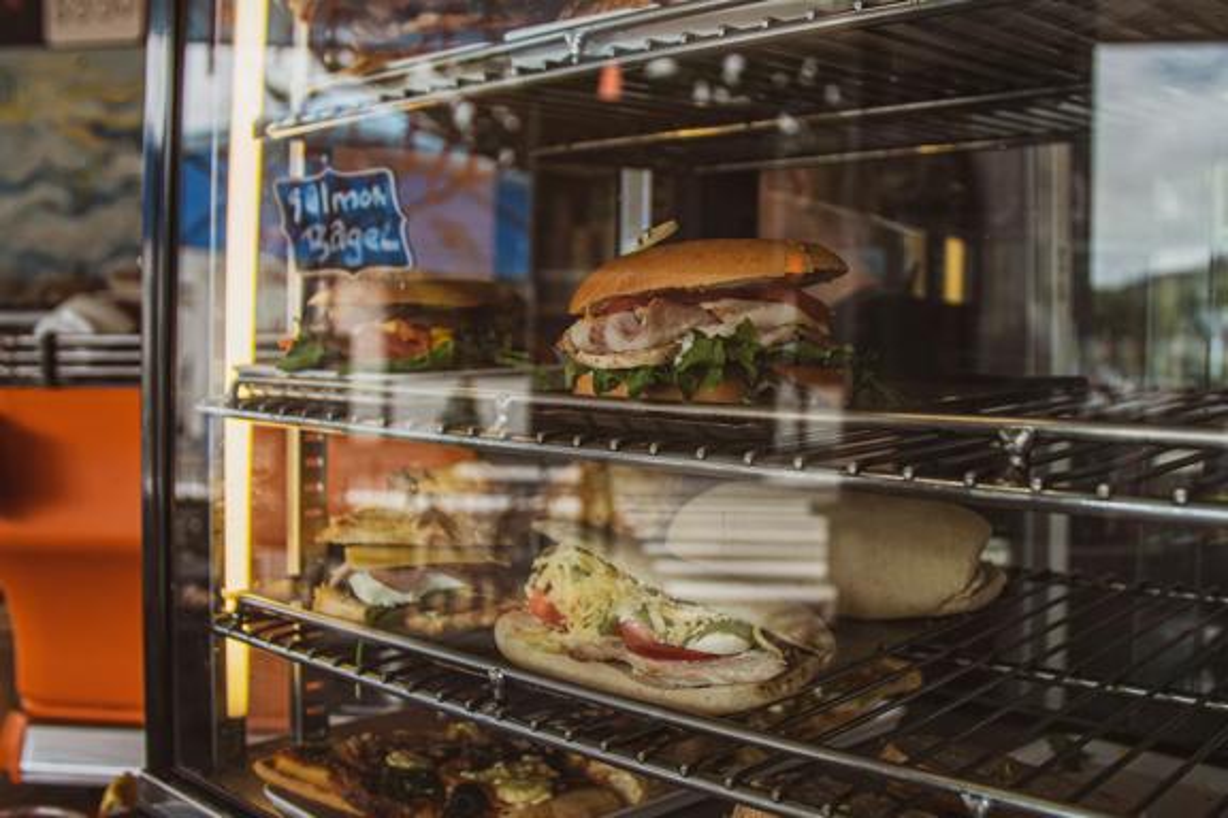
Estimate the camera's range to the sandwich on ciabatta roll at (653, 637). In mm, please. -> approximately 977mm
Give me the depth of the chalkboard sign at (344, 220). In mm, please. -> approximately 1137mm
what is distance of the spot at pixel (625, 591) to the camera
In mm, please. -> approximately 1001mm
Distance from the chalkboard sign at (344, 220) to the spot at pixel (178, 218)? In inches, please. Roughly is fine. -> approximately 4in
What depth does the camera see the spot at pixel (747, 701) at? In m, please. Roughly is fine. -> approximately 0.93m
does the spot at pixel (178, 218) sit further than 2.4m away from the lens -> nope
